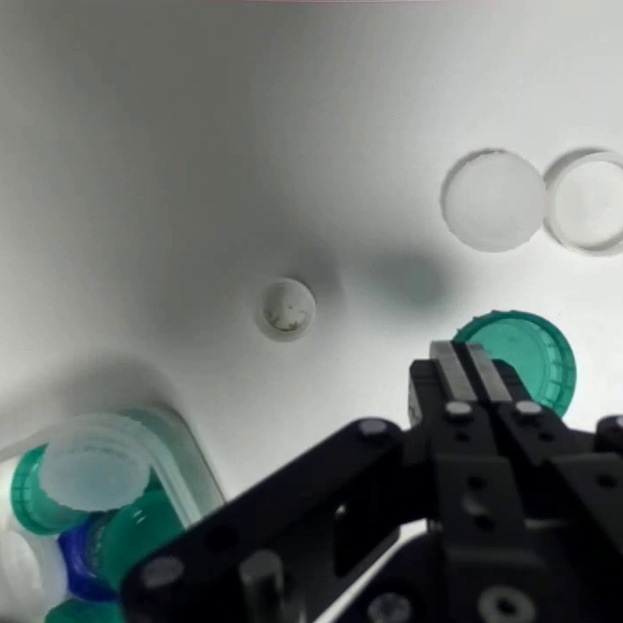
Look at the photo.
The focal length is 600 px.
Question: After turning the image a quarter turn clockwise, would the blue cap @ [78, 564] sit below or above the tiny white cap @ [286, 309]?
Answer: above

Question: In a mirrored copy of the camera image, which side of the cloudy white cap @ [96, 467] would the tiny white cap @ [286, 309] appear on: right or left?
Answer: left

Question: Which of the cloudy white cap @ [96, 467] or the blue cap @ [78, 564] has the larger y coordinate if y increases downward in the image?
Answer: the blue cap

